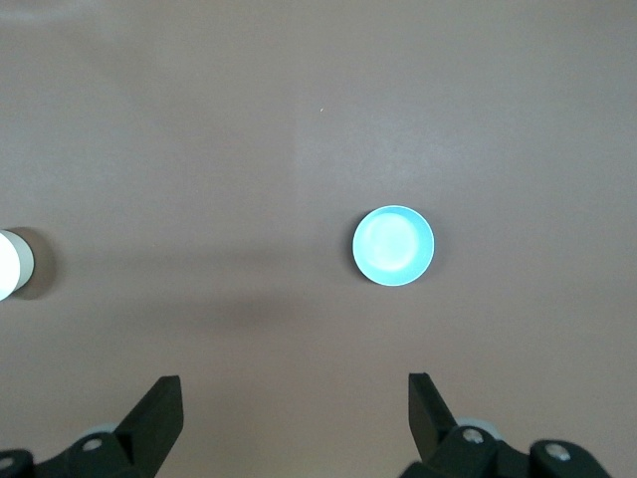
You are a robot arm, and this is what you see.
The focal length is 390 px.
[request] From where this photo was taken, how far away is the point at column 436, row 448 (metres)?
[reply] 0.113 metres
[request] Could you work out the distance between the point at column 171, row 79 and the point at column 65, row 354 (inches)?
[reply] 19.2 inches
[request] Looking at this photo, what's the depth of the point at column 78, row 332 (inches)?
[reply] 25.2 inches
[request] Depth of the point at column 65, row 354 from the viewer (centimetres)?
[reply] 64.3 centimetres
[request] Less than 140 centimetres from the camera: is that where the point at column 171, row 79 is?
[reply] Yes
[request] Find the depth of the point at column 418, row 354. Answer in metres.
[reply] 0.630 metres
